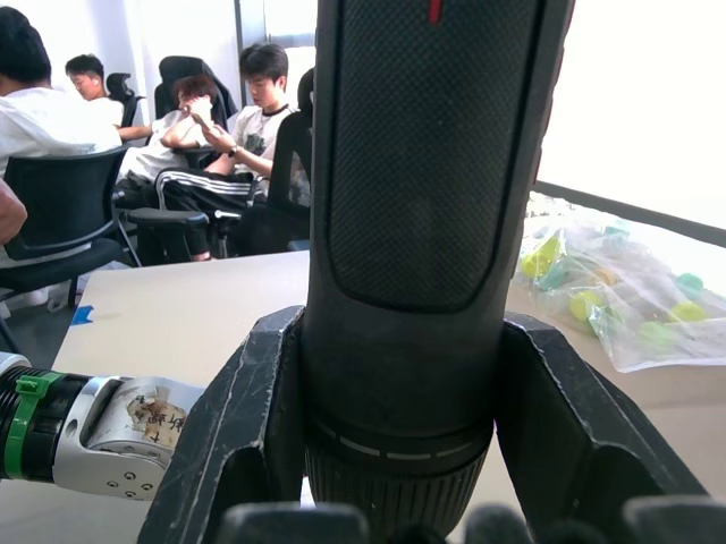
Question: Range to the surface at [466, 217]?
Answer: 6.0 centimeters.

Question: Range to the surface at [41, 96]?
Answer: 126.6 centimeters.

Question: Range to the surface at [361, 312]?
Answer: 6.7 centimeters.

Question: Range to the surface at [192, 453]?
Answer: 5.7 centimeters.

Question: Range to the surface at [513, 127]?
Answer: 5.8 centimeters.

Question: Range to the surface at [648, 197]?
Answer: 80.8 centimeters.

